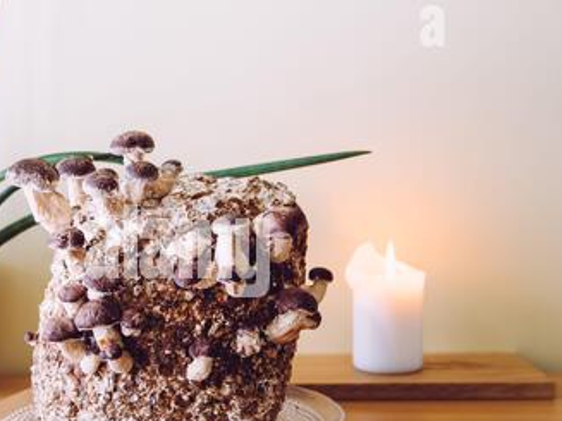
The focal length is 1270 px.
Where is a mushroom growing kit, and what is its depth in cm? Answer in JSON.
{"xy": [167, 303], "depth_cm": 97.2}
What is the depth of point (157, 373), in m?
0.97
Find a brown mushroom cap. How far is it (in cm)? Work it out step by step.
Position in the image: (31, 174)
Edges: (6, 172), (57, 176)
Size in the image = √((57 - 6)² + (176 - 172)²) = 51 px
True size ≈ 4.0 cm
Depth = focal length × true size / size in the image = 1270 × 4.0 / 51 = 99.6 cm
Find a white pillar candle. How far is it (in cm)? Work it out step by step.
Position in the image: (385, 311)
Edges: (370, 244), (394, 372)
Size in the image = √((394 - 370)² + (372 - 244)²) = 130 px
True size ≈ 12.6 cm
Depth = focal length × true size / size in the image = 1270 × 12.6 / 130 = 123.1 cm
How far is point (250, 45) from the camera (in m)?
1.31
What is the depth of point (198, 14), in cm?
131.0
